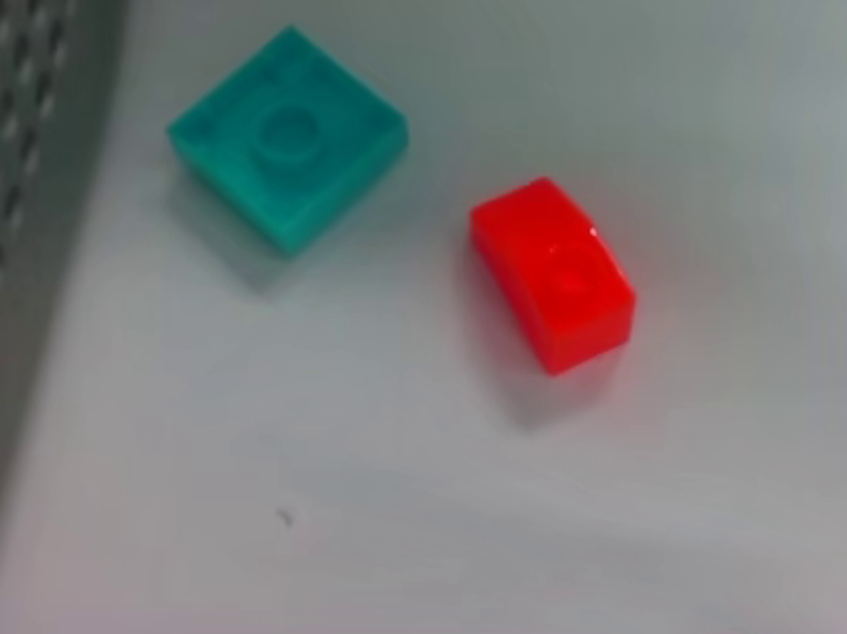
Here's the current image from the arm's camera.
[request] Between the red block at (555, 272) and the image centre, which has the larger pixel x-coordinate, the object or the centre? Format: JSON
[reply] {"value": "the object"}
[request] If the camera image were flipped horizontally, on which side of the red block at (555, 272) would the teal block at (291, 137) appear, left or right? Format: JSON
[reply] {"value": "right"}
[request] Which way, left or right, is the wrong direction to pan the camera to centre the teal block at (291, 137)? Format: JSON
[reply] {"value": "right"}
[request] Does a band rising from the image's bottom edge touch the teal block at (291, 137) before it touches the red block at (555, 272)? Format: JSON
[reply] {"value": "no"}
